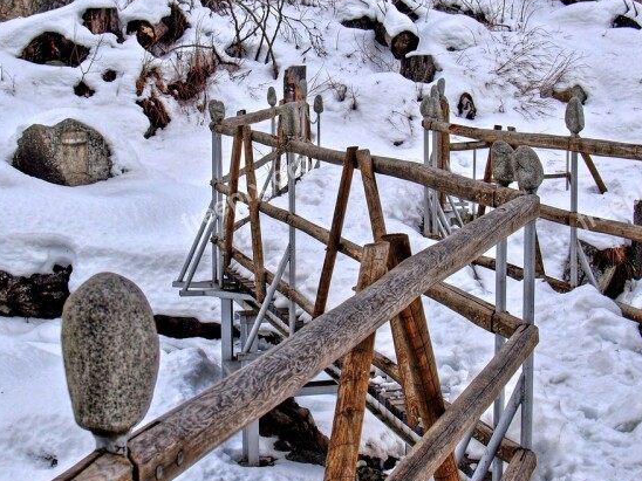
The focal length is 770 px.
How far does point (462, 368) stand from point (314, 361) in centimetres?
297

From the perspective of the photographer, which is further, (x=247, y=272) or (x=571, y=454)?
(x=247, y=272)

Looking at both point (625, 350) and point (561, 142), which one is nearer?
point (625, 350)

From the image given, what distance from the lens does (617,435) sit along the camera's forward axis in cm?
287

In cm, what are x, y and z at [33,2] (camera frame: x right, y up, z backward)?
(-404, 334, -1049)

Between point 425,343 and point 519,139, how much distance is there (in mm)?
3625

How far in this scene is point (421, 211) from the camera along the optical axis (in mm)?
7677

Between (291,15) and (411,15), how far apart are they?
2079 mm

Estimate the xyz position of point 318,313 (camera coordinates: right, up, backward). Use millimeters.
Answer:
(-15, -343, -3626)

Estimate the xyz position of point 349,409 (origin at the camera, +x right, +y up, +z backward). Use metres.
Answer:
(0.06, -0.38, -1.72)

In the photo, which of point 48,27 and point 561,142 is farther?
point 48,27

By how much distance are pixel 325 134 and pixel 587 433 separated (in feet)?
24.5

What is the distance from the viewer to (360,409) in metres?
1.72

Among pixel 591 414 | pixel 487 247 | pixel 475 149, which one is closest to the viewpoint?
pixel 487 247

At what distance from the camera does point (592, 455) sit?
2.73 metres

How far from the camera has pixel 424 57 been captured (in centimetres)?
1102

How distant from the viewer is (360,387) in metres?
1.72

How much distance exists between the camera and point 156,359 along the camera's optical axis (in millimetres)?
926

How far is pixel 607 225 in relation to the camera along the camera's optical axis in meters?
4.49

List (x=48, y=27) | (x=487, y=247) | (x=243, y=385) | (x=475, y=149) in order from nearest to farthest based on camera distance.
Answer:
(x=243, y=385) < (x=487, y=247) < (x=475, y=149) < (x=48, y=27)

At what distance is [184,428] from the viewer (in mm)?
1041

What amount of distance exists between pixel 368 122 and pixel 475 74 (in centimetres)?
204

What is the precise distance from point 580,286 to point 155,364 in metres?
4.05
